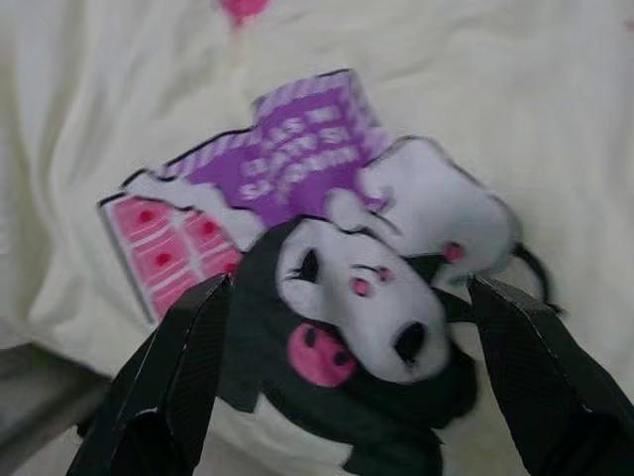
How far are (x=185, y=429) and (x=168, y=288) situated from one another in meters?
0.12

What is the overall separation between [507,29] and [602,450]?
17.8 centimetres

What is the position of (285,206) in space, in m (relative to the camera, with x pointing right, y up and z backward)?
(-0.013, 0.011, -0.172)

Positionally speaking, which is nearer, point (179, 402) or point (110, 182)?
point (179, 402)

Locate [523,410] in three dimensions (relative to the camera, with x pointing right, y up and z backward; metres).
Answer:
(0.042, -0.036, -0.081)

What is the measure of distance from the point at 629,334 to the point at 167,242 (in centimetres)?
19.6

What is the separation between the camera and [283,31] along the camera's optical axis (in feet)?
0.67

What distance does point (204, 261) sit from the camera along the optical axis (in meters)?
0.18

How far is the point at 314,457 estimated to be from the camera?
17.0cm

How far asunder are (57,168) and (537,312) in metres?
0.23

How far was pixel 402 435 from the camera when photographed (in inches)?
6.11

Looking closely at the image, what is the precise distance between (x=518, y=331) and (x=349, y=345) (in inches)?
3.16

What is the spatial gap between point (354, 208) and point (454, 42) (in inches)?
3.55

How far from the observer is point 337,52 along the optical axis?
0.19m

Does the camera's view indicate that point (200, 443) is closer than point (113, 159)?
Yes

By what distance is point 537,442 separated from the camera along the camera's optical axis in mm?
76

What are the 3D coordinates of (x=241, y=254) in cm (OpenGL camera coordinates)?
(-3.4, -0.9, -17.8)

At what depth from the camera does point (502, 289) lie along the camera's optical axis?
0.10 meters

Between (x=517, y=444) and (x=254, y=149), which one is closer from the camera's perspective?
(x=517, y=444)

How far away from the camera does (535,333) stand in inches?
3.10

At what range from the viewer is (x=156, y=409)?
0.06 meters
